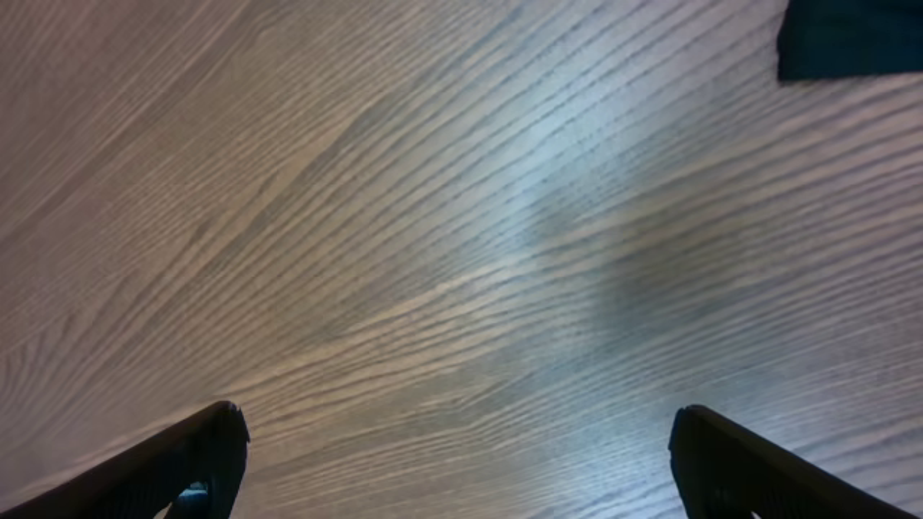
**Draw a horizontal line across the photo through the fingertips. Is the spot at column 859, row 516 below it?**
yes

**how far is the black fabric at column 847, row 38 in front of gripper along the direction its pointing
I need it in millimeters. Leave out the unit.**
164

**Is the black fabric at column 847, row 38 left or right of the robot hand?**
right

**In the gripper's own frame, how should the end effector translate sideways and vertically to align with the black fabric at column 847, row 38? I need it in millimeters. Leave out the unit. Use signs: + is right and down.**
[177, -74]

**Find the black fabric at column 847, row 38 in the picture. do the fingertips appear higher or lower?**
lower

